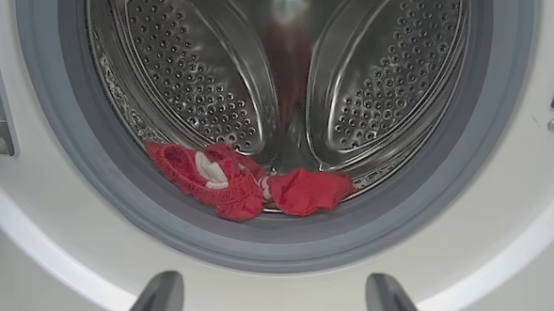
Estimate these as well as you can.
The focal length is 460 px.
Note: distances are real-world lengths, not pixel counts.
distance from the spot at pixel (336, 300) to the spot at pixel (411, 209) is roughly 10.3 centimeters
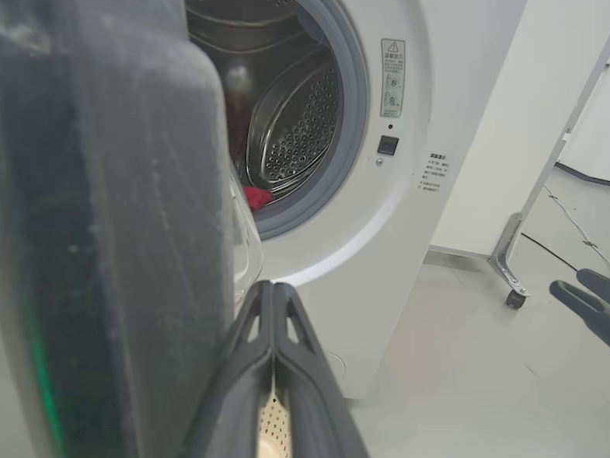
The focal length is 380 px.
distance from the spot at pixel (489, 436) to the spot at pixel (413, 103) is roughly 61.1 centimeters
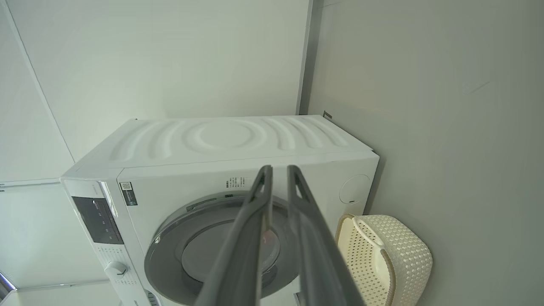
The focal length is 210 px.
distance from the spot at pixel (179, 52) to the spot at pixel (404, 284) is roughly 108.5 centimeters
